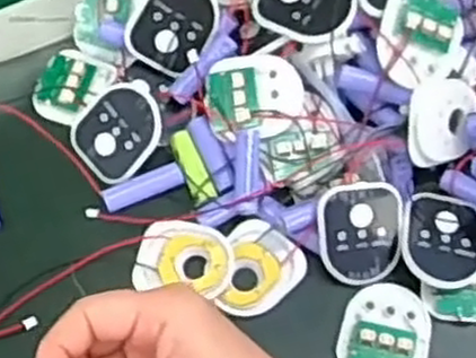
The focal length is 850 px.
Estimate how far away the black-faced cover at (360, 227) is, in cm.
49.6
